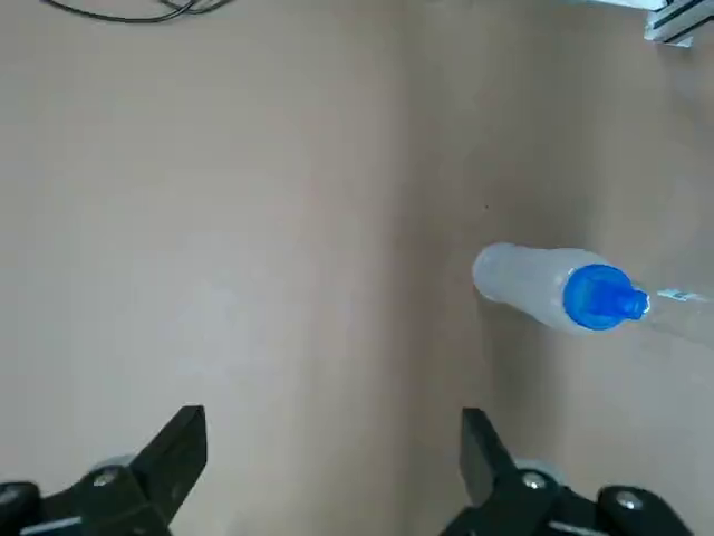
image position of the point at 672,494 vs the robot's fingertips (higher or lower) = lower
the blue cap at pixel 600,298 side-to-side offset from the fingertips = 9 inches to the right
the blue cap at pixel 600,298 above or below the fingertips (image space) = above
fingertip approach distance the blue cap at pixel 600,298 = 9 inches
